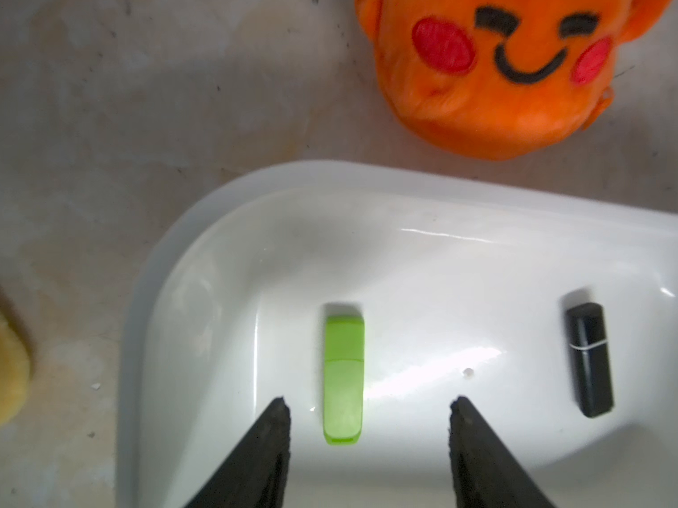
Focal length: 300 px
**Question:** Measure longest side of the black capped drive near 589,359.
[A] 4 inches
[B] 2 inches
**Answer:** B

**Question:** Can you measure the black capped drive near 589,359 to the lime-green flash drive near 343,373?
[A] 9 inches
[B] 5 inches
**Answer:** B

